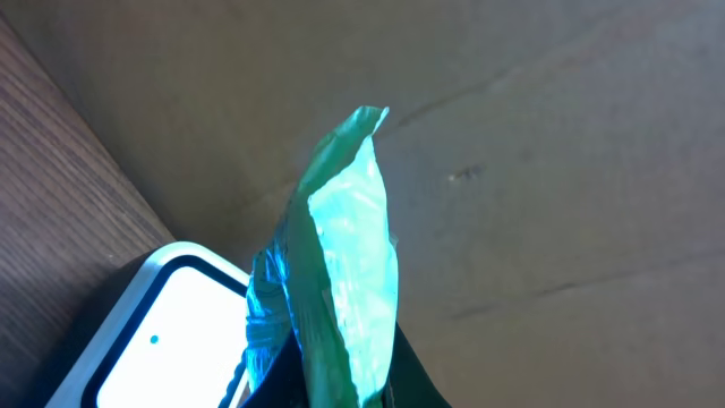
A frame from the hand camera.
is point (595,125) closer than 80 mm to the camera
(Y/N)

N

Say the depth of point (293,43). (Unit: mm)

Point (293,43) sits about 219 mm away.

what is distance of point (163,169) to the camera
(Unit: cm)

That's 28.1 cm.

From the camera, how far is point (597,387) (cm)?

Looks like 25.6 cm.

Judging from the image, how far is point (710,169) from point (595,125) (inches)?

About 2.4 in, straight-line.

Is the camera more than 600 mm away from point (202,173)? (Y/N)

N

